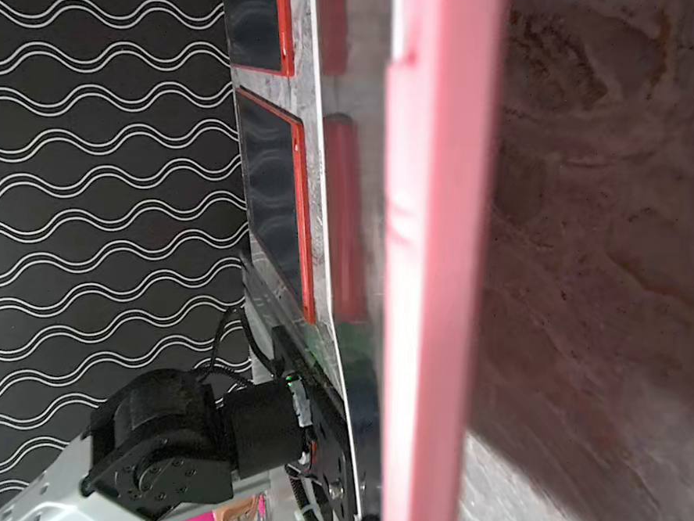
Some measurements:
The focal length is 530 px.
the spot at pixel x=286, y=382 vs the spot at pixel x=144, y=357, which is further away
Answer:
spot at pixel x=144, y=357
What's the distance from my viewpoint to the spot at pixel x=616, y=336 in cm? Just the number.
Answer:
12.5
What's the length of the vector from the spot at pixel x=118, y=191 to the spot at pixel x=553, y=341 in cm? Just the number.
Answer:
59.8
